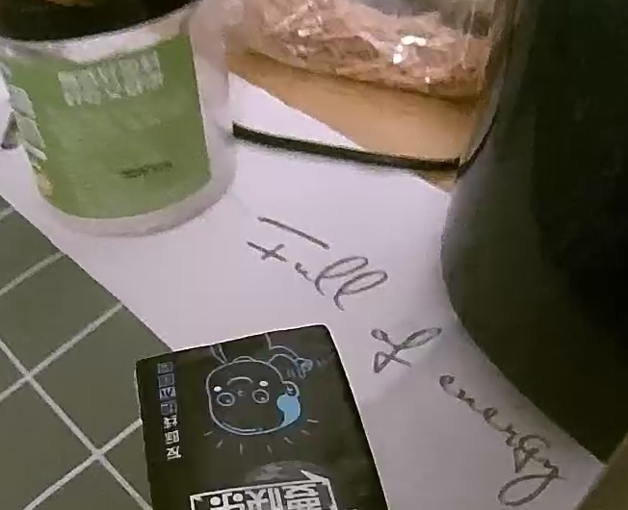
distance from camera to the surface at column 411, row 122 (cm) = 36.2
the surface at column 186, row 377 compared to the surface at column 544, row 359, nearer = surface at column 186, row 377
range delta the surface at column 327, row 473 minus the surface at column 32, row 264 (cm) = -17.1
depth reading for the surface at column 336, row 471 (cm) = 12.6
